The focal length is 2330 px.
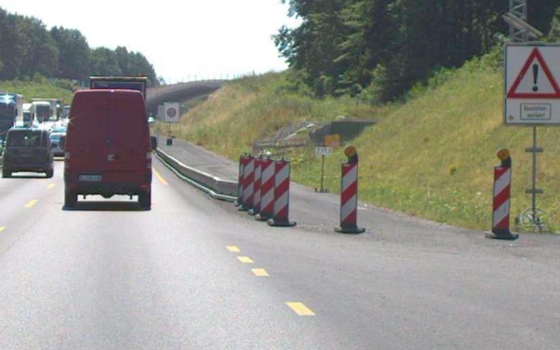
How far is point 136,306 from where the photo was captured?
21.5 m

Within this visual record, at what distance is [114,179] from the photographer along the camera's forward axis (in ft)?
166

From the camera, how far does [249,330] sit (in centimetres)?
1918

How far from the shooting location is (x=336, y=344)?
58.7 feet

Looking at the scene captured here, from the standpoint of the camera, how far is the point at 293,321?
20.0 meters

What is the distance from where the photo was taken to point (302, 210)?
4308cm

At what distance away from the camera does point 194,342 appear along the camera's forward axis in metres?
17.9
